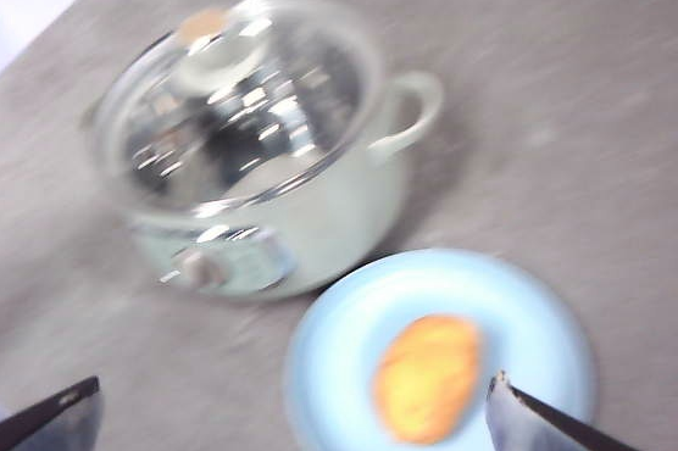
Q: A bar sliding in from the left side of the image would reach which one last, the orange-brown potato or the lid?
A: the orange-brown potato
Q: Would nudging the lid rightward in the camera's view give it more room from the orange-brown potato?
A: no
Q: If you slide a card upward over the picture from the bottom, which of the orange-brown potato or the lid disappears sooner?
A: the orange-brown potato
